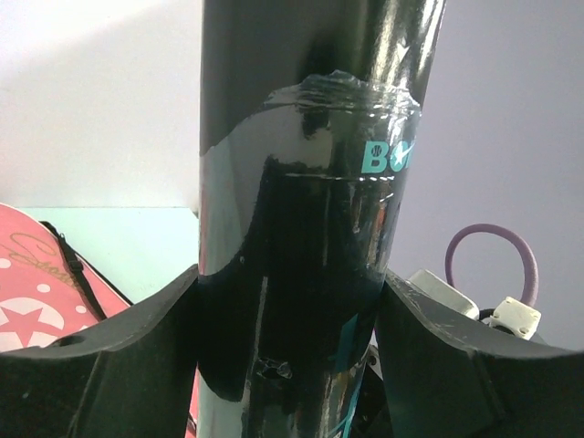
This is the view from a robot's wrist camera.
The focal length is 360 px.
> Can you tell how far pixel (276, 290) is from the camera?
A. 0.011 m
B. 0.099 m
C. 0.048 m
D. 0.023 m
B.
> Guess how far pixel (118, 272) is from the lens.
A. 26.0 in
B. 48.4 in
A.
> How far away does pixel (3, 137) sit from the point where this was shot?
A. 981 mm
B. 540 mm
B.
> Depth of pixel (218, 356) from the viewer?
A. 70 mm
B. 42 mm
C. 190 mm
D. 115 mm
D.
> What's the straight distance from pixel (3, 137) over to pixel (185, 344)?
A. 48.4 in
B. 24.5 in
B.
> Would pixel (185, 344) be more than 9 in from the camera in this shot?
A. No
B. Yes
A.
